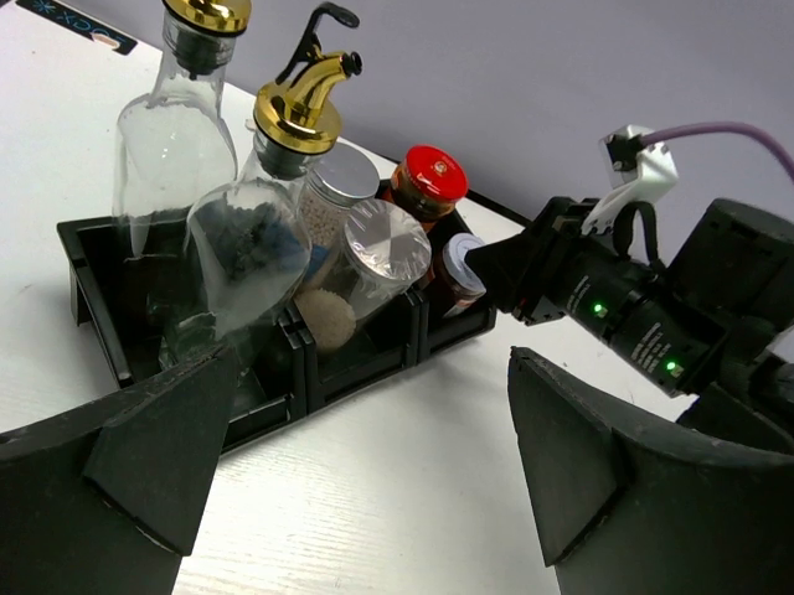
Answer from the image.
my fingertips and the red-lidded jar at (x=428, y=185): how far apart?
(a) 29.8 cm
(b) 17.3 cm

a

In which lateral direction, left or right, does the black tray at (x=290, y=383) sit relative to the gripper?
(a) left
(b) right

a

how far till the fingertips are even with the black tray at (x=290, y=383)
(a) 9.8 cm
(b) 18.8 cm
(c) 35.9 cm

a

